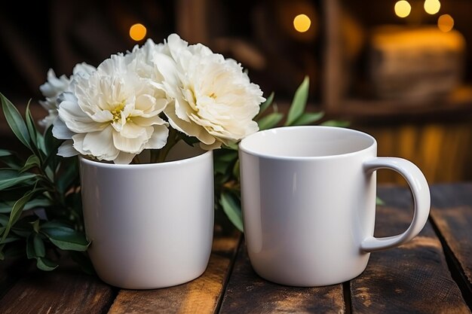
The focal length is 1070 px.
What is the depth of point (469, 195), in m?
0.895
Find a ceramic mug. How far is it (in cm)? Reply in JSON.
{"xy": [317, 202], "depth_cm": 66.4}
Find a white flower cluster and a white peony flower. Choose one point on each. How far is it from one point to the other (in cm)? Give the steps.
White flower cluster: at (150, 102), depth ≈ 66.6 cm
White peony flower: at (111, 114), depth ≈ 66.7 cm
Offset across the image ≈ 2.5 cm
Depth offset = 66.7 - 66.6 = 0.1 cm
Distance = √(offset across the image² + depth offset²) = √(2.5² + 0.1²) = 2.5 cm
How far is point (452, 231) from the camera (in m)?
0.797
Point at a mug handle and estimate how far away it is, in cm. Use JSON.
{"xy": [418, 200], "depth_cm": 66.3}
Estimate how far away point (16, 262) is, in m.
0.740
